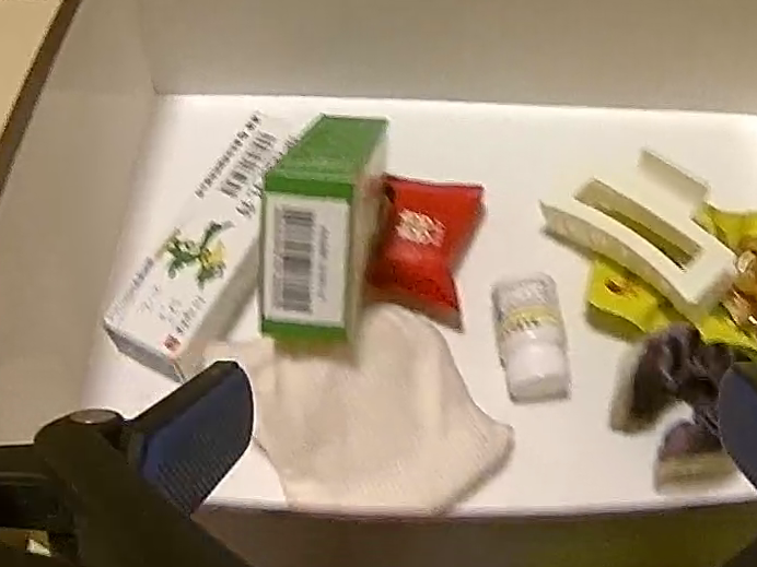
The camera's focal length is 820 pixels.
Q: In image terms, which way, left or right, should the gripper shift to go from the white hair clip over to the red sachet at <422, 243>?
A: left
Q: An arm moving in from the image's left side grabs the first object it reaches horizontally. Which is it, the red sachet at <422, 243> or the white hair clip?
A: the red sachet
